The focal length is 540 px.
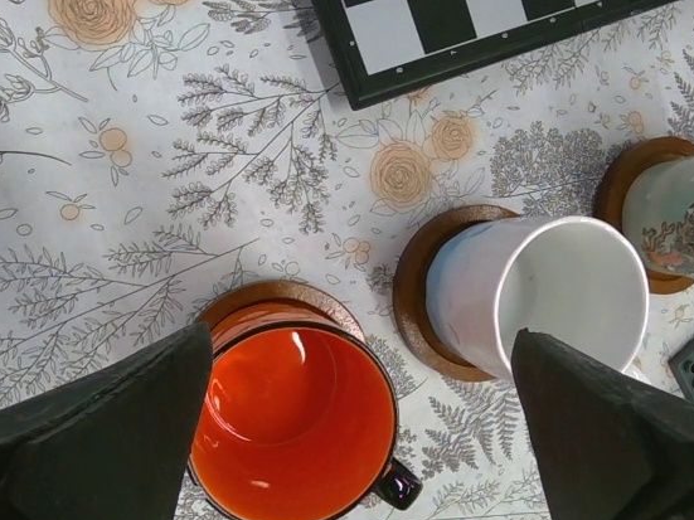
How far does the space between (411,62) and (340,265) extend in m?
0.120

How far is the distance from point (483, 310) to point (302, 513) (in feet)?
0.385

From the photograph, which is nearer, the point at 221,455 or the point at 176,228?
the point at 221,455

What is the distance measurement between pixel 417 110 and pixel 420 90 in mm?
18

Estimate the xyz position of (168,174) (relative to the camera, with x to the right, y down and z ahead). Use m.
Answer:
(-0.093, -0.045, 0.289)

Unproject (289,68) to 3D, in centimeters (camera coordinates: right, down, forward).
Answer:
(-3.2, -10.5, 30.3)

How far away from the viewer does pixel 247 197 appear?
30.0cm

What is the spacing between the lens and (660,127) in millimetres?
374

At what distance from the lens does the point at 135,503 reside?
0.102 m

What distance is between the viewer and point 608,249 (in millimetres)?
260

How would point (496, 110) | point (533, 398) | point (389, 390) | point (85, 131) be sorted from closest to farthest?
point (533, 398) → point (389, 390) → point (85, 131) → point (496, 110)

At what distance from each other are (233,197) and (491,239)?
0.456 feet

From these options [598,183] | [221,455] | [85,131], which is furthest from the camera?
[598,183]

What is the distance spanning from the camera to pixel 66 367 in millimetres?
279

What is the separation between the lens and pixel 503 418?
0.350 metres

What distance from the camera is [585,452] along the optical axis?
0.335ft

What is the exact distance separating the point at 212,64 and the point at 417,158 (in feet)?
0.412

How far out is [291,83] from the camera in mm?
304

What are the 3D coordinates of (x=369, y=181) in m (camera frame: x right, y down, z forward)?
(0.013, -0.045, 0.318)

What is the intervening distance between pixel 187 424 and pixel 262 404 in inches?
6.56

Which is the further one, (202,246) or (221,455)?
(202,246)

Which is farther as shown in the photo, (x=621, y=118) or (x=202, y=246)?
(x=621, y=118)

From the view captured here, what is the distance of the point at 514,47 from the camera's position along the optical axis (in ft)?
1.042
